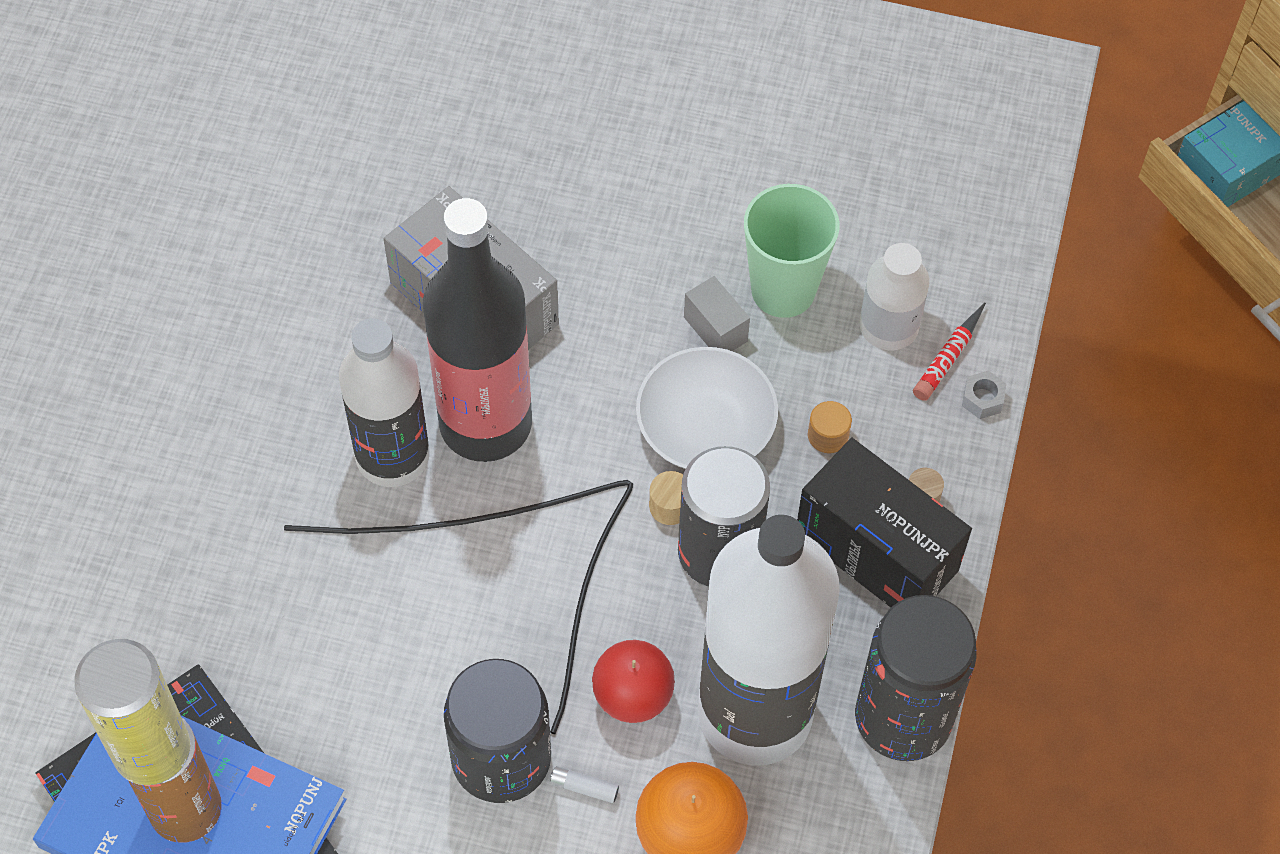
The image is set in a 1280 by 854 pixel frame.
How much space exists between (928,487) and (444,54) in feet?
1.959

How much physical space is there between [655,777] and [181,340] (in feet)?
1.835

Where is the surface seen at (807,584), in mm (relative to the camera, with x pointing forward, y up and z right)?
(1550, -104, 110)

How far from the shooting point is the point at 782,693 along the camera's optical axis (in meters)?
1.647

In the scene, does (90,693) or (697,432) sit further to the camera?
(697,432)

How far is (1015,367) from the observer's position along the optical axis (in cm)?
193.9

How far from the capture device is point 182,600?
1.832m

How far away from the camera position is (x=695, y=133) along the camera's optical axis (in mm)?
2046

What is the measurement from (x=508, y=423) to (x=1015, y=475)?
1.063 metres

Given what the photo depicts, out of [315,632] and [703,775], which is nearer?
[703,775]

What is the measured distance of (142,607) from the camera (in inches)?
71.98

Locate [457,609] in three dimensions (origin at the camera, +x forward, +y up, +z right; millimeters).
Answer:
(1831, -142, -142)

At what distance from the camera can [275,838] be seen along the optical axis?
1.704 m

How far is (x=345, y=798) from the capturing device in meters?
1.739

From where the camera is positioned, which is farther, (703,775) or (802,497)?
(802,497)

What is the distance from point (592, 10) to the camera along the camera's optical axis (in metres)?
2.108

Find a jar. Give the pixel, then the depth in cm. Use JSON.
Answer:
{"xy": [498, 730], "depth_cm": 166.5}

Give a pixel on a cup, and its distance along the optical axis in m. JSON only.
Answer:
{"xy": [788, 237], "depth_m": 1.951}

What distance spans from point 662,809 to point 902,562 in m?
0.264
